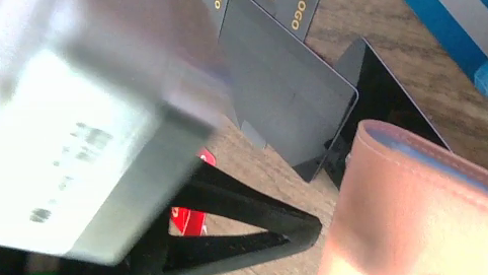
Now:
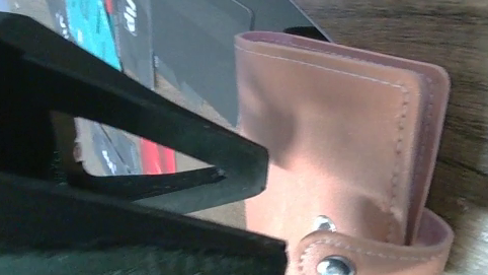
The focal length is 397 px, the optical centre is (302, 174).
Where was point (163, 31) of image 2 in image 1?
[230, 68]
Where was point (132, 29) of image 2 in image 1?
hidden
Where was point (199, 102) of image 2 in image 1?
[263, 146]
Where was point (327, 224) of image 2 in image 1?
out of view
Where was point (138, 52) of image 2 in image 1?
hidden
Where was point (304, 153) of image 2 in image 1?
[421, 255]
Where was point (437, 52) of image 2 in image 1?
out of view
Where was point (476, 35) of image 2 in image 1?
out of view
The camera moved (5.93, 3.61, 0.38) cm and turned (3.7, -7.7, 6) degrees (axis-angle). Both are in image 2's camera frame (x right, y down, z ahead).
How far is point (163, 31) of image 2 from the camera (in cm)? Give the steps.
In image 1: (230, 68)
Lens distortion: small
With the camera's turn undone = (230, 68) rotated by (-3.7, 7.7, -6) degrees = (276, 102)
Parallax in x = 276 - 163 = 113 px
Pixels from centre = 276 - 302 = -26 px
Depth = (focal length × move right - pixels from centre × move ahead) / parallax = (397 × 5.93 - (-26) × 0.38) / 113 = (2354.21 - (-9.88)) / 113 = 2364.09 / 113 = 20.9 cm
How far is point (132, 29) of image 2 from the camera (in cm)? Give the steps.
In image 1: hidden, so can't triangulate
Depth by eye ≈ 23.5 cm
